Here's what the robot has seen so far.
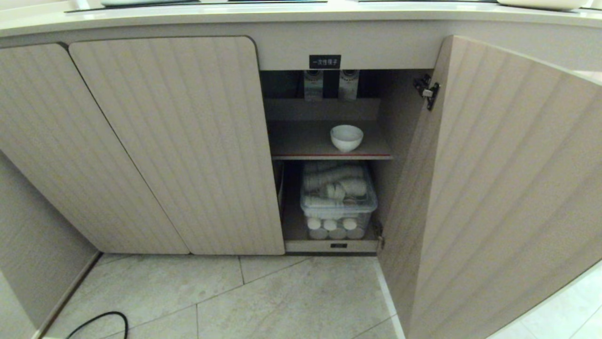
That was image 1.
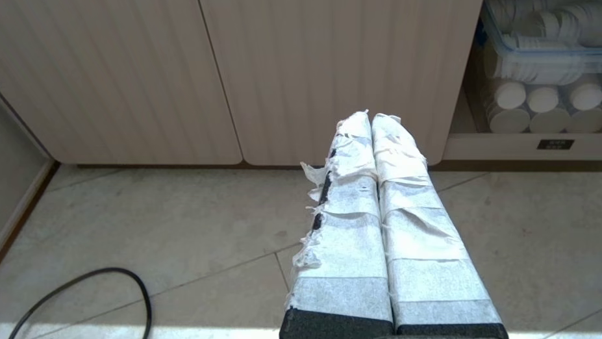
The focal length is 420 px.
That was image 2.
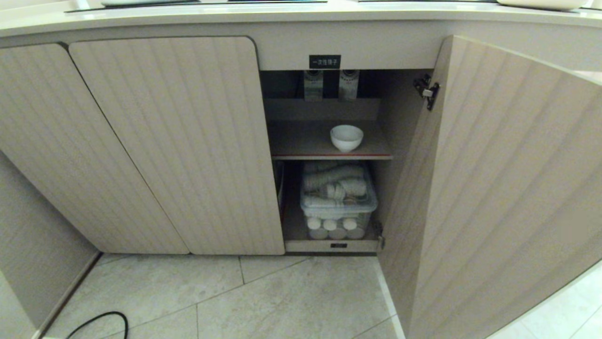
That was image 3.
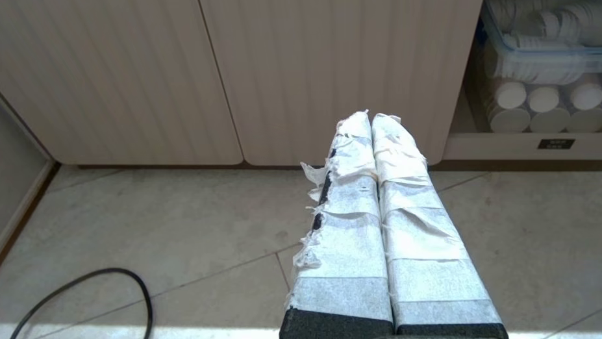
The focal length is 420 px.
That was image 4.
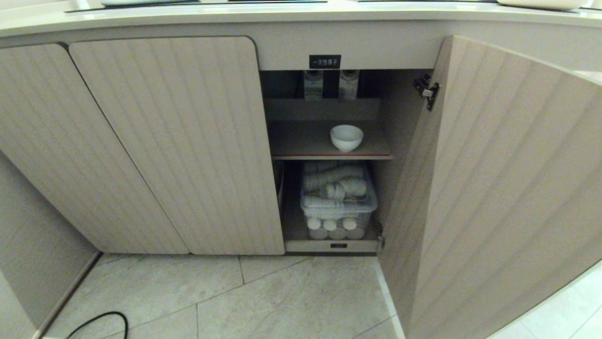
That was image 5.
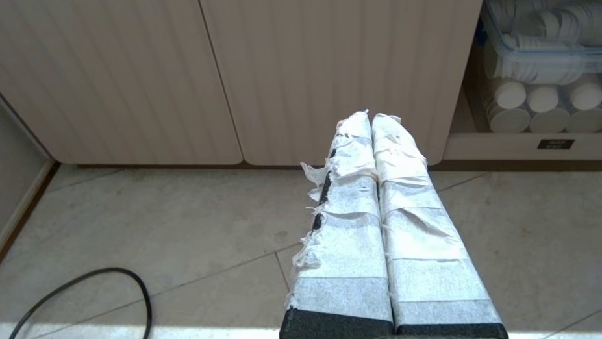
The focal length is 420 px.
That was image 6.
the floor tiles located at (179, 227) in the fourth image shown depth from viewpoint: 36.0 inches
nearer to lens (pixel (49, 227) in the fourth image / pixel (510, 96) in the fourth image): Pixel (510, 96) in the fourth image
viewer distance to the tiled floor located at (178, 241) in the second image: 35.1 inches
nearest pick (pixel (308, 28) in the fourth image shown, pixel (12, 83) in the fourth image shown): Pixel (308, 28) in the fourth image shown
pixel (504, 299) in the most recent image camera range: 29.7 inches
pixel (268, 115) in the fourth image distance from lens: 32.2 inches
